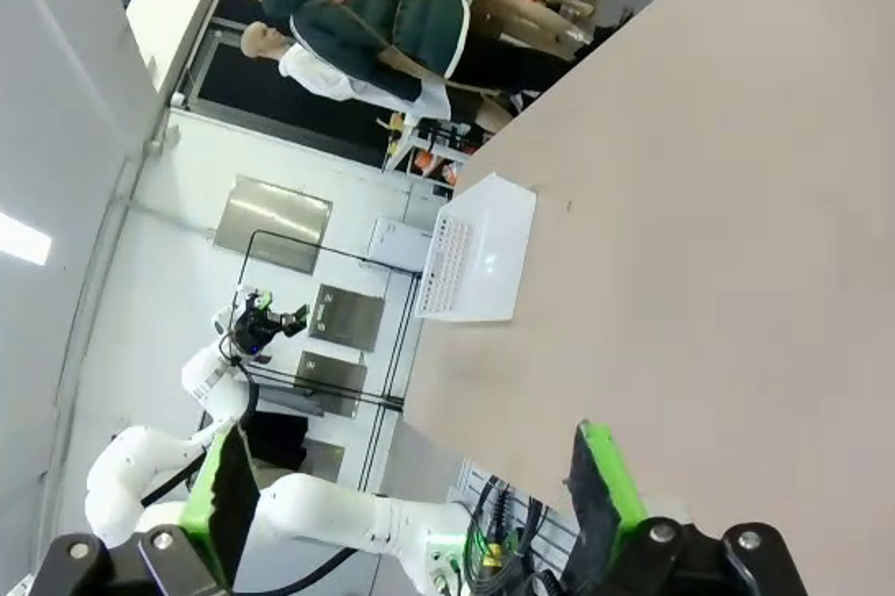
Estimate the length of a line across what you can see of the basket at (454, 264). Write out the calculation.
True size ≈ 22.6 cm
Edges: (462, 321), (493, 174)
Size in pixels = sqrt((493 - 462)^2 + (321 - 174)^2) = 150 px
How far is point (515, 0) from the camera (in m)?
2.413
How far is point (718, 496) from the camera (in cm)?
36.1
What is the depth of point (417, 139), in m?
3.264
